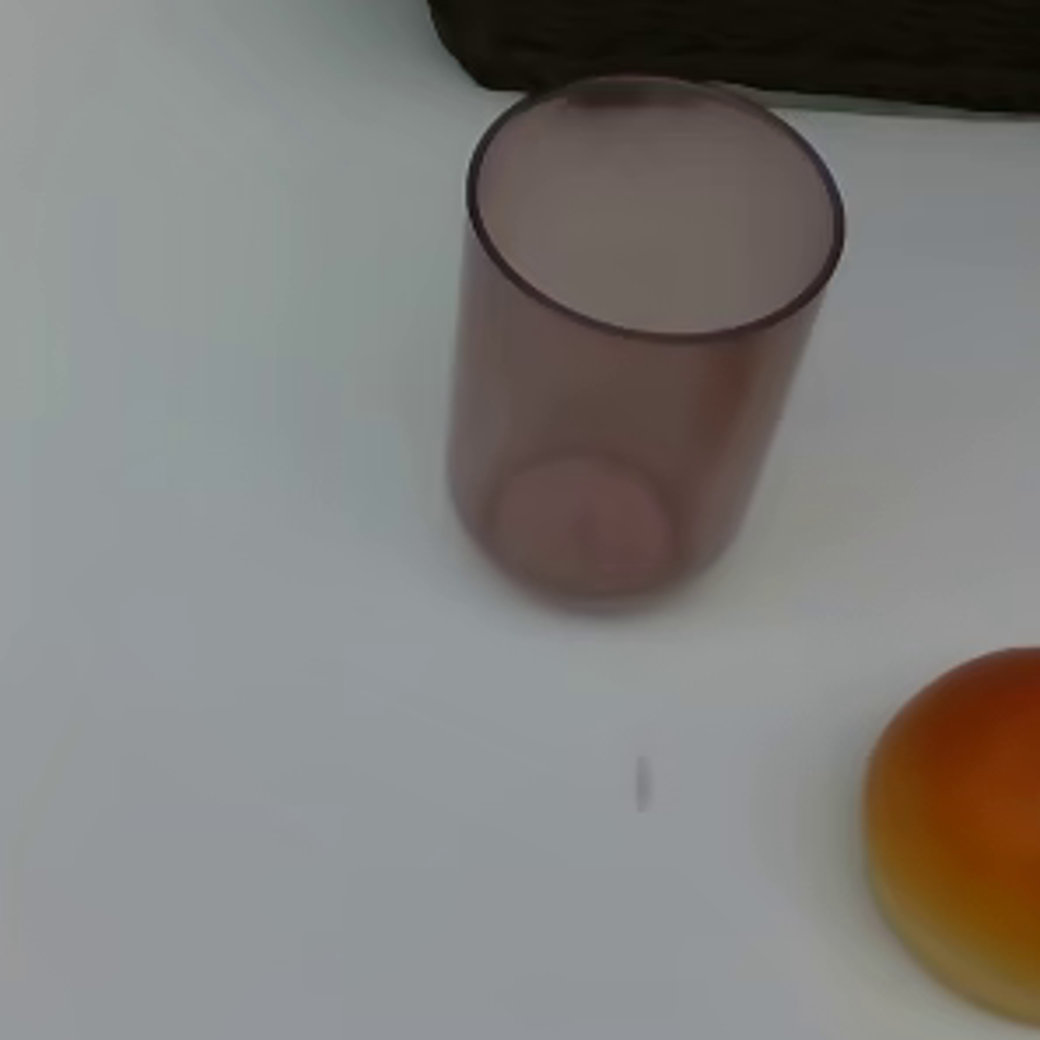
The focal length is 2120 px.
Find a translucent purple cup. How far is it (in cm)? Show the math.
Position in the image: (660, 232)
Endpoints: (628, 599), (664, 82)
Span in pixels = √((664 - 628)² + (599 - 82)²) = 518 px
Physical span ≈ 10.7 cm
Depth = focal length × physical span / span in pixels = 2120 × 10.7 / 518 = 43.8 cm
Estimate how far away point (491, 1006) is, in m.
0.400
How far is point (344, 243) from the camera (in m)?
0.526
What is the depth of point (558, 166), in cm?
42.4
